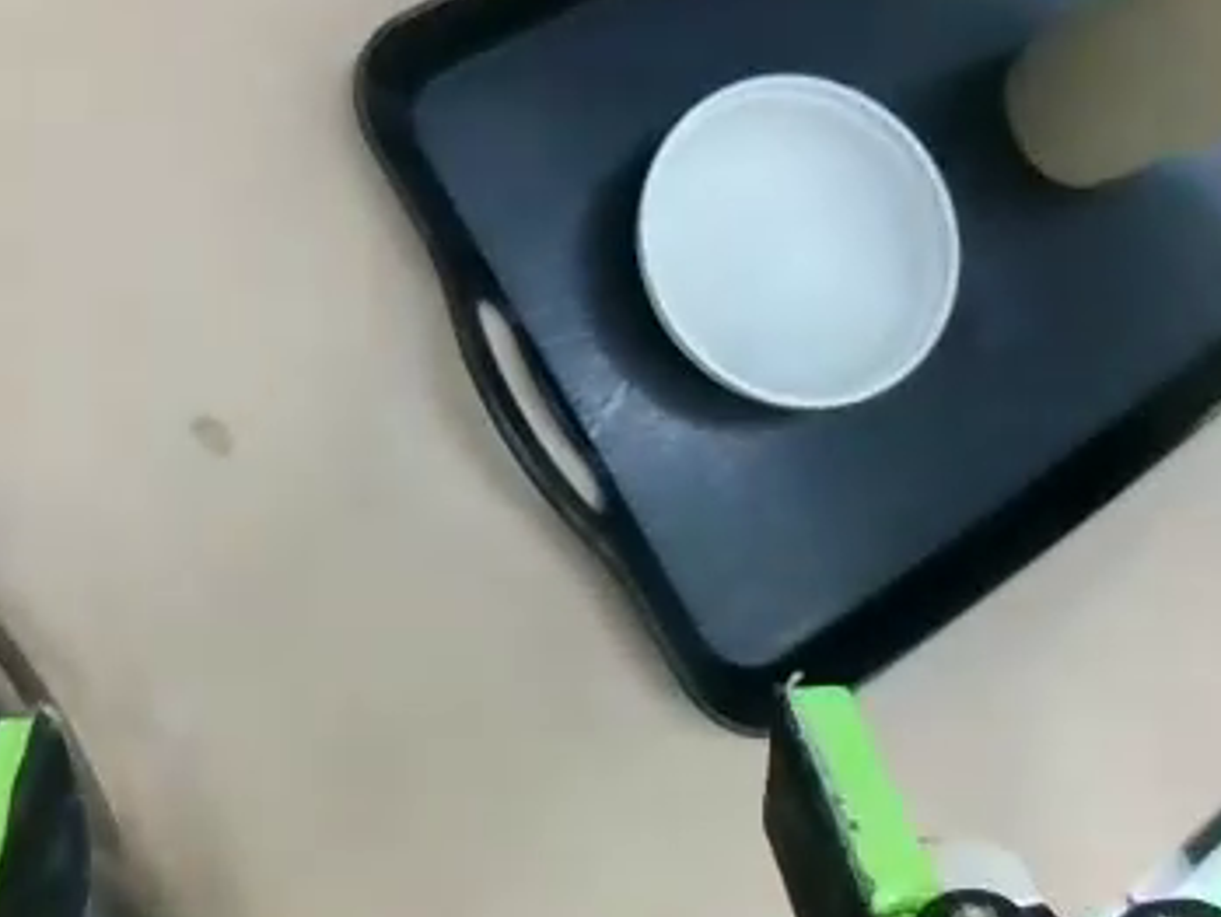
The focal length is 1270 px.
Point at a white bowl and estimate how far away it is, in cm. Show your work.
Position in the image: (799, 225)
Edges: (680, 125), (917, 363)
Size in pixels = √((917 - 680)² + (363 - 125)²) = 336 px
True size ≈ 11.4 cm
Depth = focal length × true size / size in pixels = 1270 × 11.4 / 336 = 43.1 cm
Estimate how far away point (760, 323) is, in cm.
44.4
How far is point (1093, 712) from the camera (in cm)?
47.6
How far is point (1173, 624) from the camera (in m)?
0.488
